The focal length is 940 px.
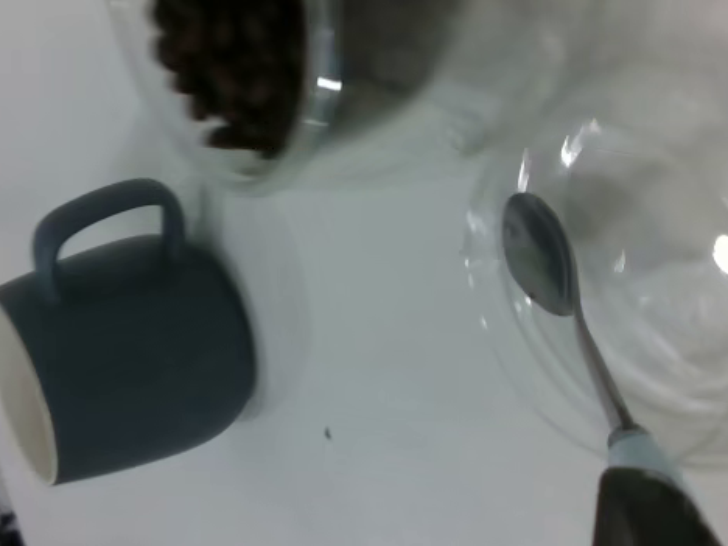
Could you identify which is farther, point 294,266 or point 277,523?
point 277,523

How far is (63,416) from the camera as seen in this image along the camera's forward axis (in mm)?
337

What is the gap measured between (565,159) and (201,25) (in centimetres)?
8.7

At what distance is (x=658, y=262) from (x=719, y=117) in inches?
1.39

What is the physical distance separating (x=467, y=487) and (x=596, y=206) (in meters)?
0.112

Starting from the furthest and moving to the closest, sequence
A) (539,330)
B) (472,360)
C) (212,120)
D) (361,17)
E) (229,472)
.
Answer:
(229,472) > (472,360) > (539,330) > (212,120) > (361,17)

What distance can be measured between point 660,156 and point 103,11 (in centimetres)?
29.2

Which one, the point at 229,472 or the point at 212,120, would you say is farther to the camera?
the point at 229,472

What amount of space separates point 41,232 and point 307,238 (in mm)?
97

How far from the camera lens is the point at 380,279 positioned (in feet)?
0.978

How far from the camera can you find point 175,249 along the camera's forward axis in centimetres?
37.2

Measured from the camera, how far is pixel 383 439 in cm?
32.4

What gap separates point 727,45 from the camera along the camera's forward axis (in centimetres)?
18.2

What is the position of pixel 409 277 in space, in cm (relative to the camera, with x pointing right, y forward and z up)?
(1.4, 28.6, -0.1)

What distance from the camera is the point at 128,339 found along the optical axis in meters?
0.351

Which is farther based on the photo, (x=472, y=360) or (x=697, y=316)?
(x=472, y=360)

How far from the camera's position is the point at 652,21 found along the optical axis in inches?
7.61

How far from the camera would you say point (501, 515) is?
11.10 inches

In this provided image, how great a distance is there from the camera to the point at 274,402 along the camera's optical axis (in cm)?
38.5

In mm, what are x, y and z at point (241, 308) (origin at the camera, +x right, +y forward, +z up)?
(-49, 380, -14)

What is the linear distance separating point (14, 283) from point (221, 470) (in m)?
0.145

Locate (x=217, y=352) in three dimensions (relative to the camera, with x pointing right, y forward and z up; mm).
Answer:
(-58, 370, -31)

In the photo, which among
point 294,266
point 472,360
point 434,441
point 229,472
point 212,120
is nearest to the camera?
point 212,120
